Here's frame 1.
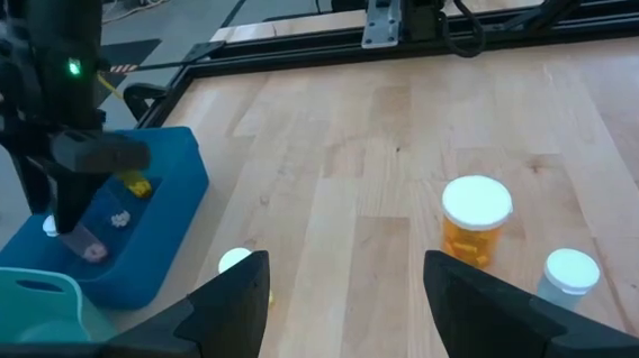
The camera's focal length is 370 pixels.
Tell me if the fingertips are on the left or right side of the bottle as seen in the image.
left
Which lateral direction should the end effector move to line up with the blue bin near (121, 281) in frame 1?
left
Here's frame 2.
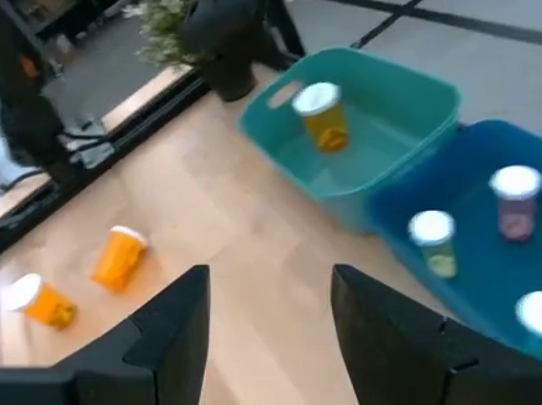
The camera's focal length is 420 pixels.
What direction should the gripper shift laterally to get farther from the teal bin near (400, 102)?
left
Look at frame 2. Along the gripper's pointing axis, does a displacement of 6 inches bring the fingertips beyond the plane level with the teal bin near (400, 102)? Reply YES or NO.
NO
